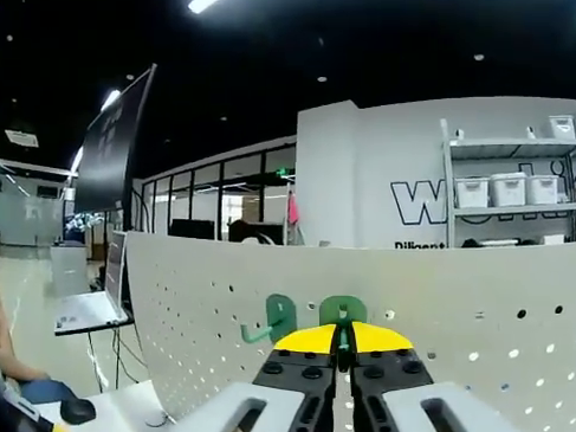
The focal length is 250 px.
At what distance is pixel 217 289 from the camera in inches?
8.35

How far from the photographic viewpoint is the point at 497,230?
1.747 meters

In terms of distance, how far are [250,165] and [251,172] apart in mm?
129

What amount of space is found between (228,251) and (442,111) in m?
2.827

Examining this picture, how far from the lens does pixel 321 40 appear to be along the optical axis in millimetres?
1829

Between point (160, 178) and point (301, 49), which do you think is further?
point (160, 178)

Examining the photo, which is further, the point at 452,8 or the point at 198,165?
the point at 198,165

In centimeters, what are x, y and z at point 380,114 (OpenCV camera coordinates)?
(102.6, -117.9, 256.5)

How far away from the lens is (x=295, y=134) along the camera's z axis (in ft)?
11.868

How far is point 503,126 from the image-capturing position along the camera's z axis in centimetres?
175.5

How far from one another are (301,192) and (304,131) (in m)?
0.735

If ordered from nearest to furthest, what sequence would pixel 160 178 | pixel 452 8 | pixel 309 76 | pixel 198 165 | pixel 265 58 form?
pixel 452 8, pixel 265 58, pixel 309 76, pixel 198 165, pixel 160 178

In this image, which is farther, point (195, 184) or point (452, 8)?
point (195, 184)

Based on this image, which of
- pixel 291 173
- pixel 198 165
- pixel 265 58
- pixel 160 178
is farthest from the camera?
pixel 160 178

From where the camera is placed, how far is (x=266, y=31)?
1764 mm

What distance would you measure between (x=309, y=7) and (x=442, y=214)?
7.517ft

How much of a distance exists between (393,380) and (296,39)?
95.10 inches

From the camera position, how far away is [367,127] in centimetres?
264.7

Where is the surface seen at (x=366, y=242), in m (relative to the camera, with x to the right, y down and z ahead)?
(0.831, 0.285, 2.583)

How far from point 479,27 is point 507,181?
1.340m

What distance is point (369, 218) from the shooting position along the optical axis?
2577 millimetres

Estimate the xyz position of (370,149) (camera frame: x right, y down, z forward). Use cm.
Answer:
(90.7, -74.3, 260.7)

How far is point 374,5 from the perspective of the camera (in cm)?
131.1
